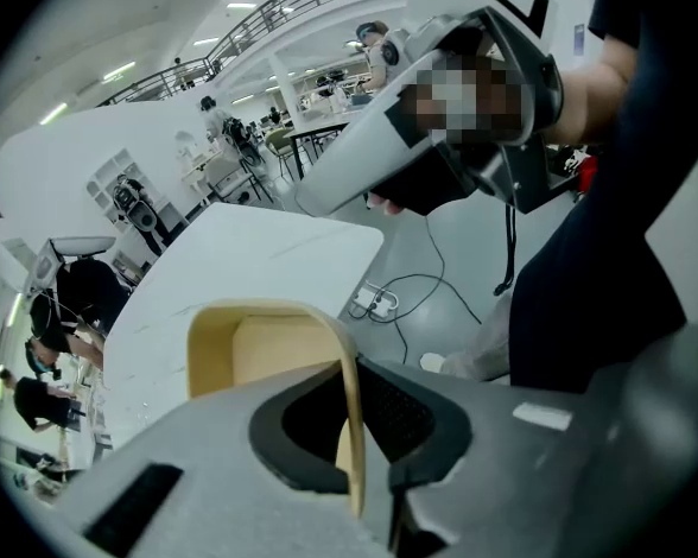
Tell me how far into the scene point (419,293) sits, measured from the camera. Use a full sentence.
Point (419,293) sits 108.0 cm from the camera.
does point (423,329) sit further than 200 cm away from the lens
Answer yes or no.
No
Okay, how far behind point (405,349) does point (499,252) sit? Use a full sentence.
Measured from the camera, point (499,252) sits behind point (405,349) by 18.4 cm.
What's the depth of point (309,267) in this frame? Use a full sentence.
The camera sees point (309,267) at a depth of 27.2 cm.
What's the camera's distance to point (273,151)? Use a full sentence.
Measured from the camera, point (273,151) is 236.3 cm away.
